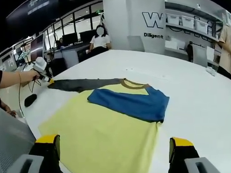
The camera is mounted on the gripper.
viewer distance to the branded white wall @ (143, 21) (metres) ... 2.084
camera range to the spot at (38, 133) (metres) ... 0.227
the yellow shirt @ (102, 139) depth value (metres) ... 0.225
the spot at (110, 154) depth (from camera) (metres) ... 0.188
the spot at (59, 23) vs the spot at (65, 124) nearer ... spot at (65, 124)
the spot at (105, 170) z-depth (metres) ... 0.152
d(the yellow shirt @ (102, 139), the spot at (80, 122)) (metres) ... 0.097
